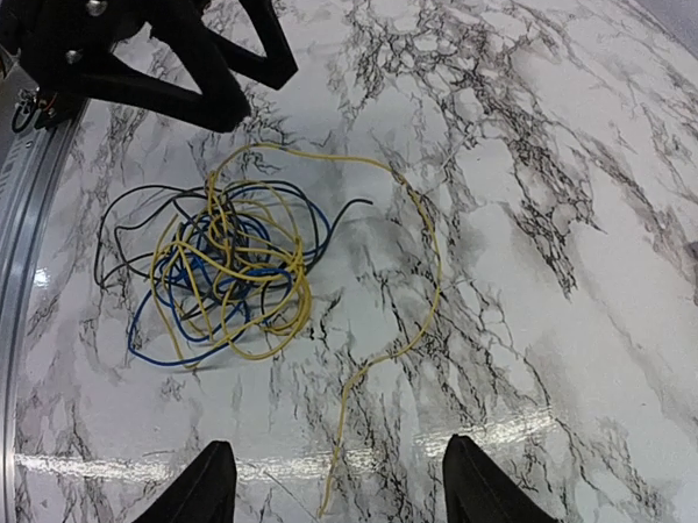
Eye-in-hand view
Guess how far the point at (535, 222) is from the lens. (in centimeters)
~23.3 centimeters
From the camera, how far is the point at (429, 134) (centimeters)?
~27.4 centimeters
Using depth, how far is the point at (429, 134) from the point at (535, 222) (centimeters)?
~9.8 centimeters
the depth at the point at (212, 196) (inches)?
~10.4 inches
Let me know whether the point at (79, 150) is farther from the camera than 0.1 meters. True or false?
true
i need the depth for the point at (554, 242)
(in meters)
~0.225 meters
